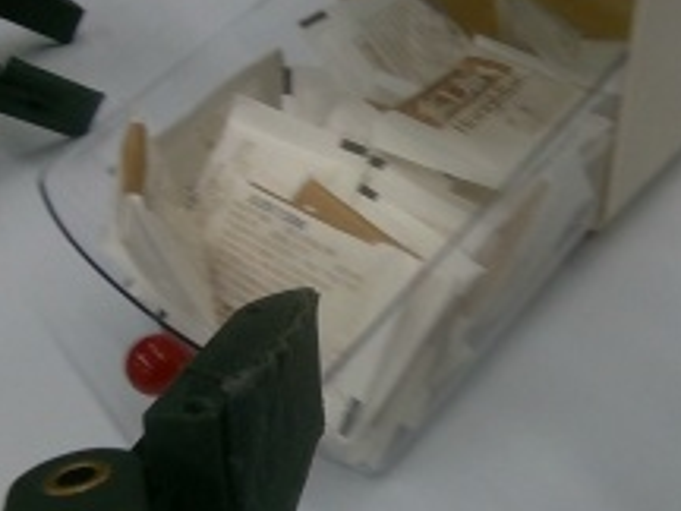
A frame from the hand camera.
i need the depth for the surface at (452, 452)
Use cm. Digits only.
19.3
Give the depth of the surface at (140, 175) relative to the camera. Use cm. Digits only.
18.5
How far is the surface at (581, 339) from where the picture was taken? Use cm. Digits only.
21.2
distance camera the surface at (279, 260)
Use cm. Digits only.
18.4
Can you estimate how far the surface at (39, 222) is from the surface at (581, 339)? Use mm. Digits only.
216
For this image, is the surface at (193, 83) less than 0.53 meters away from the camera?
yes
